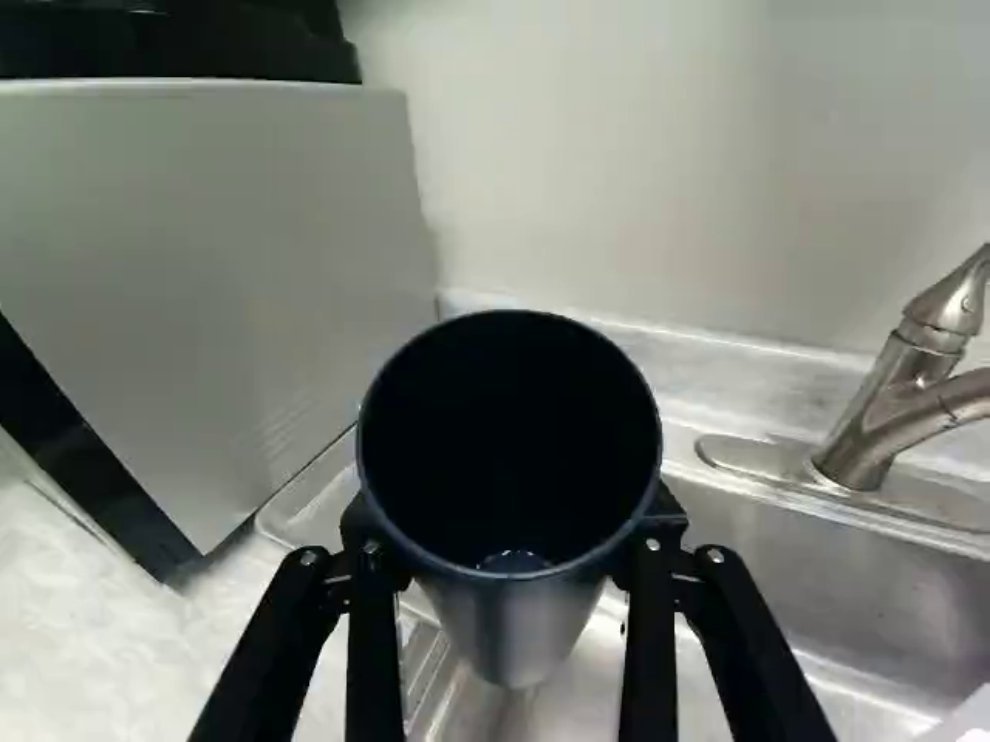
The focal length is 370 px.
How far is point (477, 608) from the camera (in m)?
0.10
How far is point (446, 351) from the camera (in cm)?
12.9
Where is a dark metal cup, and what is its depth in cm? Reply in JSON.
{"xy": [509, 455], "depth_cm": 16.7}
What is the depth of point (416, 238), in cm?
39.9
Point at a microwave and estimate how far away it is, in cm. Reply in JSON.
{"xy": [234, 292], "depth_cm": 23.3}
